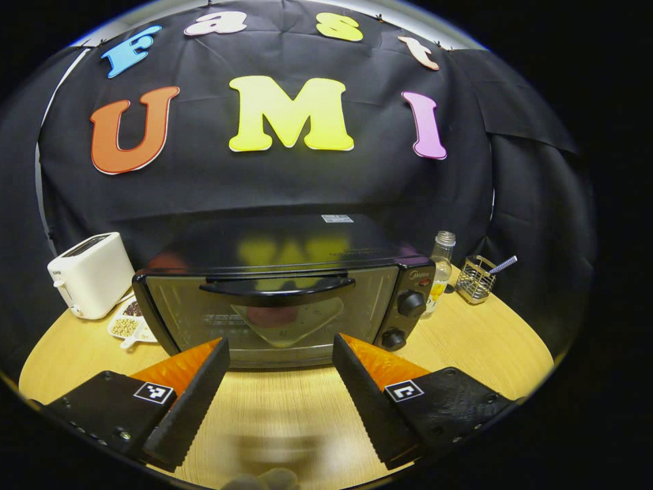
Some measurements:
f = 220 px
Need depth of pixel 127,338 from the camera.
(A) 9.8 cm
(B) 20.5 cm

(B) 20.5 cm

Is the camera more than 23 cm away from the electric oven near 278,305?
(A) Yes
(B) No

(B) No

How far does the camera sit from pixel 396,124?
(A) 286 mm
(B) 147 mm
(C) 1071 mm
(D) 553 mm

(D) 553 mm

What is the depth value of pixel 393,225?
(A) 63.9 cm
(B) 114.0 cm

(A) 63.9 cm

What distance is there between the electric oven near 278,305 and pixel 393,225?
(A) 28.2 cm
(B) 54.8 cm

(B) 54.8 cm

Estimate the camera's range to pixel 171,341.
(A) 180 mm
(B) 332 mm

(A) 180 mm

